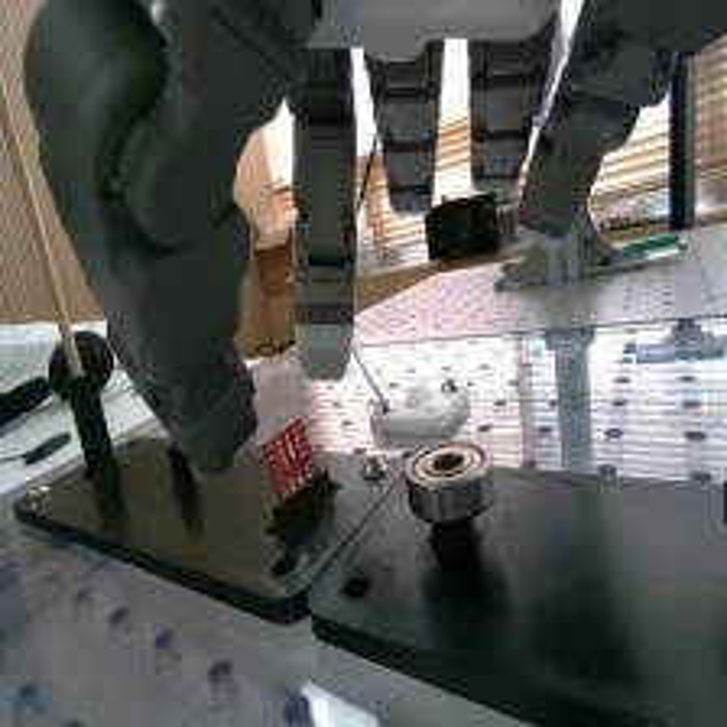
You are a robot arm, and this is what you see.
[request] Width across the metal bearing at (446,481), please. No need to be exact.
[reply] My estimate is 0.02 m.
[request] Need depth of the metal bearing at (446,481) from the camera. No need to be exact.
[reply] The camera is 0.11 m from the metal bearing at (446,481).
